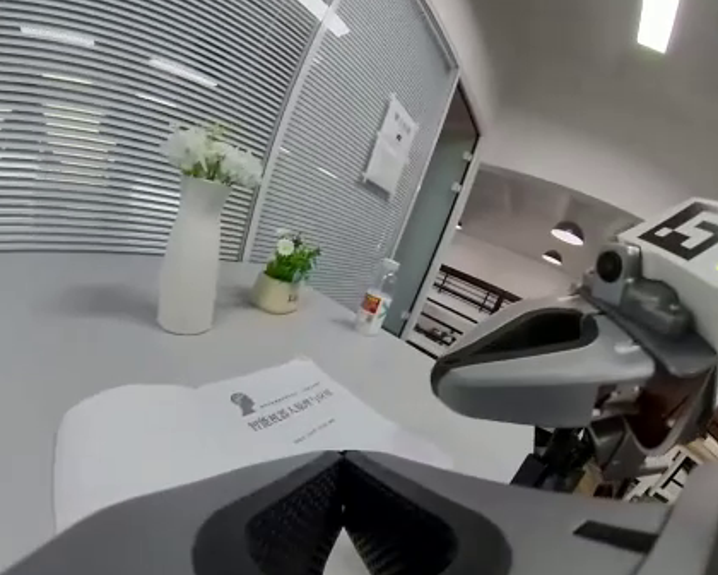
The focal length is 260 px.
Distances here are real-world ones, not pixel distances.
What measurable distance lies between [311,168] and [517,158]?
90.15 inches

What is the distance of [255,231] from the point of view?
949 millimetres

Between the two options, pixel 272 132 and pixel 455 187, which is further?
pixel 455 187

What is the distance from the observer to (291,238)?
60.6 centimetres

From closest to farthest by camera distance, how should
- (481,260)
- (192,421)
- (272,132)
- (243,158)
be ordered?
(192,421) → (243,158) → (272,132) → (481,260)

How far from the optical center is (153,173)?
61.2 centimetres

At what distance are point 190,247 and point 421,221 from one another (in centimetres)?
252.3

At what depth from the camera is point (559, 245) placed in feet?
13.369

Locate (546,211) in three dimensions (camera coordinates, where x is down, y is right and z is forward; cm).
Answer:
(-126.8, 296.8, 361.7)

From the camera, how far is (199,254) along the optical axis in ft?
1.143

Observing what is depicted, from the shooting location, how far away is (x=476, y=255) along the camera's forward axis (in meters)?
5.003

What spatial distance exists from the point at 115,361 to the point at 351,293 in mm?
1464

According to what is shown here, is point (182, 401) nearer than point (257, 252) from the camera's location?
Yes

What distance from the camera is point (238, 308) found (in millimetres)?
530

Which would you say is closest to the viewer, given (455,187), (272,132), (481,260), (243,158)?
(243,158)

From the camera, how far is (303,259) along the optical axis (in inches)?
22.32

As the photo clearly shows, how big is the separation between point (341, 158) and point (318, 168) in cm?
14.6

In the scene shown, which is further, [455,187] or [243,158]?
[455,187]

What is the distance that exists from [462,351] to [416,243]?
102.74 inches

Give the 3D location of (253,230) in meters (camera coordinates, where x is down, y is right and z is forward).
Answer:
(-0.227, -0.400, 0.941)

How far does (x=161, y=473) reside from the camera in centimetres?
14.8

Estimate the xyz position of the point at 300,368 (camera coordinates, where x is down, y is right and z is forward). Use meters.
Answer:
(0.120, -0.087, 0.361)

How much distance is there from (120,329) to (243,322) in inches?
8.83
